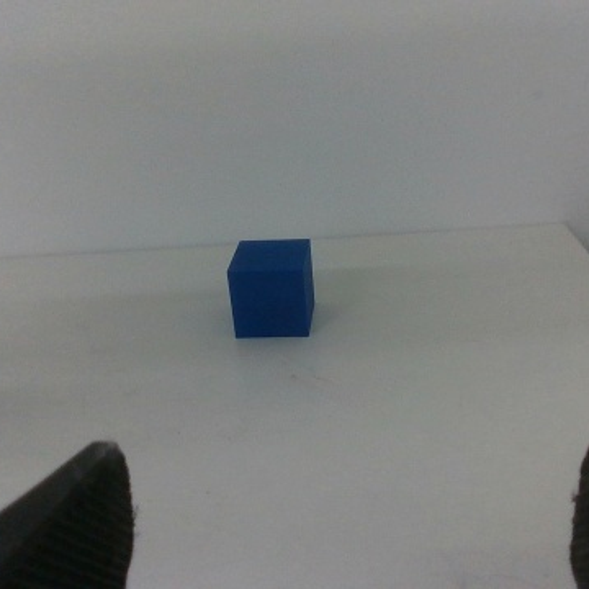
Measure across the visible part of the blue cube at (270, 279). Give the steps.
True span: about 6.7 cm
Edges: (269, 241), (272, 336)
Span in pixels = sqrt((272 - 269)^2 + (336 - 241)^2) = 95 px
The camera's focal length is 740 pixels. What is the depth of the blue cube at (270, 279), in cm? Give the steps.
Distance from the camera = focal length * true span / span in pixels = 740 * 6.7 / 95 = 52.2 cm
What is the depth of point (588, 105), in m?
0.61
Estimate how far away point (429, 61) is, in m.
0.59
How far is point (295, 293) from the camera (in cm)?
47.6
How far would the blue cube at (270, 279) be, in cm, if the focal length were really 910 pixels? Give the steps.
Distance from the camera = focal length * true span / span in pixels = 910 * 6.7 / 95 = 64.2 cm
